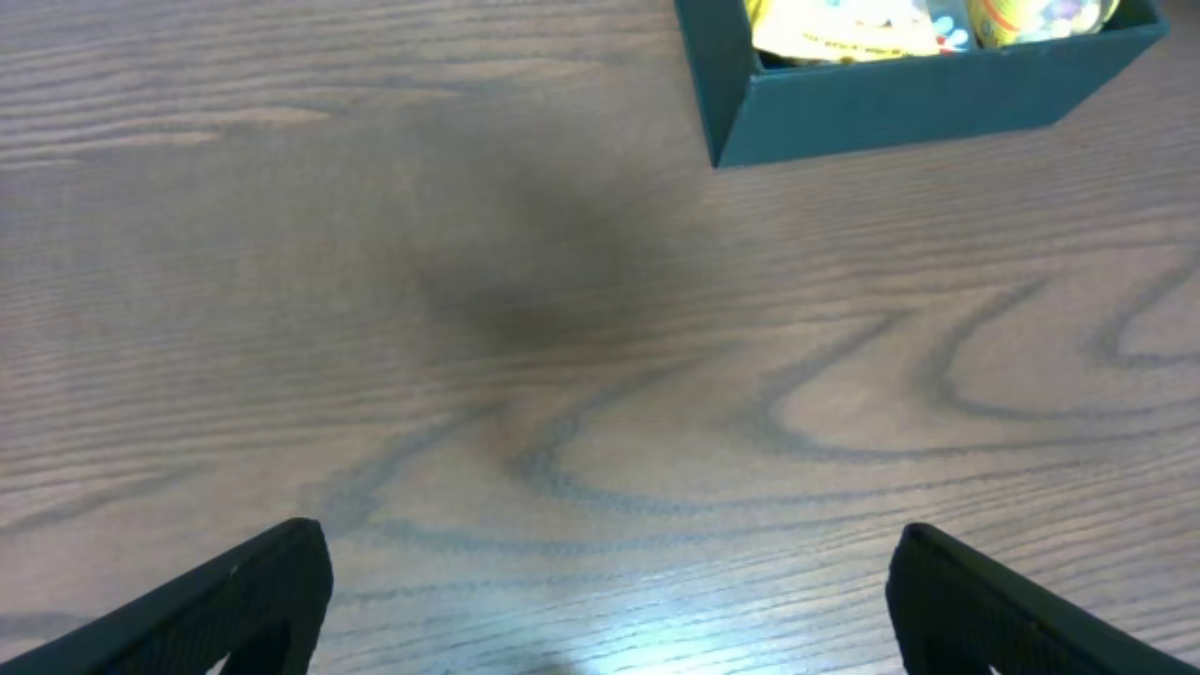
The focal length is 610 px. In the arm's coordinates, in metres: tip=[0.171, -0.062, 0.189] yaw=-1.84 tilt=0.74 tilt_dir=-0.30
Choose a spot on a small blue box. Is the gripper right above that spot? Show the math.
Small blue box: pixel (780, 113)
Spot straight below the gripper: (587, 527)
Gap right in the picture ≈ 0.087 m
Gap up in the picture ≈ 0.191 m
Picture right, in the arm's axes = (cos(yaw), sin(yaw)) = (cos(-1.84), sin(-1.84)) = (-0.266, -0.964)
Picture up, in the arm's axes = (-sin(yaw), cos(yaw)) = (0.964, -0.266)
Move = gap right * picture right + gap up * picture up = 0.087 * (-0.266, -0.964) + 0.191 * (0.964, -0.266) = (0.161, -0.135) m
Goal = tip + move = (0.171, -0.062) + (0.161, -0.135) = (0.332, -0.197) m
Length of the move = sqrt(0.161^2 + (-0.135)^2) = 0.210 m
Lined up (within 0.02 m)? 0.210 >= 0.02, so no
